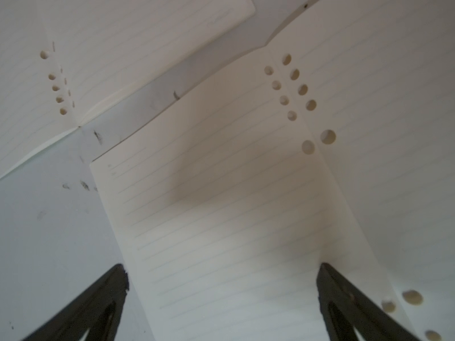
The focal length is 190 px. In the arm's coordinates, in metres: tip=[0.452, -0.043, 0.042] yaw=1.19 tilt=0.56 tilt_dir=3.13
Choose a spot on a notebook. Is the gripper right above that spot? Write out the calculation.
Notebook: at (42, 62)
Spot straight below the gripper: (226, 254)
Error right in the image ≈ -0.152 m
Error up in the image ≈ 0.135 m
Image right, in the arm's axes = (cos(yaw), sin(yaw)) = (cos(1.19), sin(1.19)) = (0.372, 0.928)
Image up, in the arm's axes = (-sin(yaw), cos(yaw)) = (-0.928, 0.372)
Move = error right · image right + error up · image up = -0.152 · (0.372, 0.928) + 0.135 · (-0.928, 0.372) = (-0.182, -0.091) m
Goal = tip + move = (0.452, -0.043) + (-0.182, -0.091) = (0.270, -0.134) m
Distance to move = √((-0.182)² + (-0.091)²) = 0.203 m
Lined up (within 0.02 m)? 0.203 ≥ 0.02, so no
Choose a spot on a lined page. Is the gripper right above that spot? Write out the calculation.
Lined page: at (389, 60)
Spot straight below the gripper: (226, 254)
Error right in the image ≈ 0.091 m
Error up in the image ≈ 0.106 m
Image right, in the arm's axes = (cos(yaw), sin(yaw)) = (cos(1.19), sin(1.19)) = (0.372, 0.928)
Image up, in the arm's axes = (-sin(yaw), cos(yaw)) = (-0.928, 0.372)
Move = error right · image right + error up · image up = 0.091 · (0.372, 0.928) + 0.106 · (-0.928, 0.372) = (-0.065, 0.124) m
Goal = tip + move = (0.452, -0.043) + (-0.065, 0.124) = (0.387, 0.081) m
Distance to move = √((-0.065)² + 0.124²) = 0.140 m
Lined up (within 0.02 m)? 0.140 ≥ 0.02, so no
